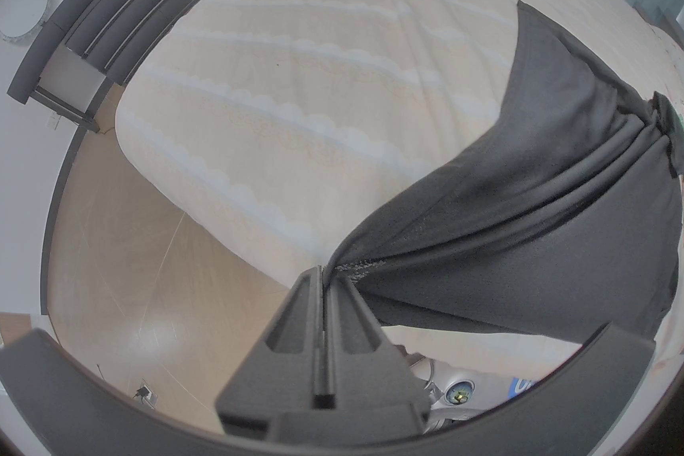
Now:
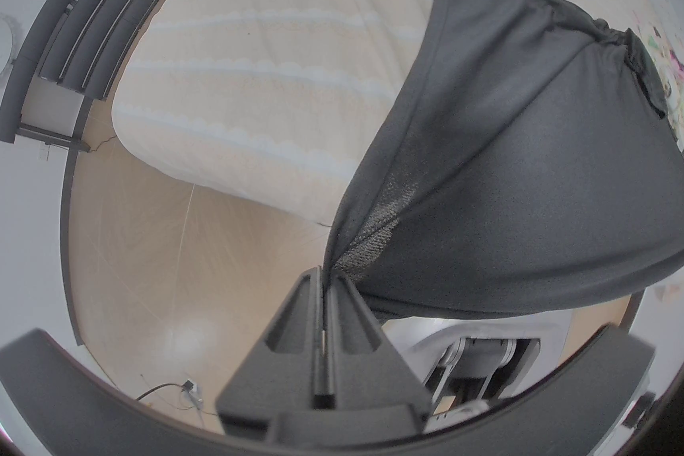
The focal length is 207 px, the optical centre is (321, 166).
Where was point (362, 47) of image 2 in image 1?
[415, 115]
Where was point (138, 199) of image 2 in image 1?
[133, 196]
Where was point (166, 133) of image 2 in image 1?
[162, 161]
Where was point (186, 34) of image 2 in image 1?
[207, 47]
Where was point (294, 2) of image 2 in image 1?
[338, 36]
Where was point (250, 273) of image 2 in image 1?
[232, 302]
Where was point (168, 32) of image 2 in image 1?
[190, 40]
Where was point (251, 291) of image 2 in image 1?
[229, 321]
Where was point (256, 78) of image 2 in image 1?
[277, 127]
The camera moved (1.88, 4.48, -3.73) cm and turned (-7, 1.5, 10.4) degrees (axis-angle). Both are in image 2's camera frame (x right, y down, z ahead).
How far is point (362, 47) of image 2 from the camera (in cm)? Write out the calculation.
In image 1: (415, 115)
Lens distortion: too large to triangulate
Depth by eye ≈ 17.7 cm
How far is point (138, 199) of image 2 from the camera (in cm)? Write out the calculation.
In image 1: (133, 196)
Lens distortion: too large to triangulate
Depth by eye ≈ 77.0 cm
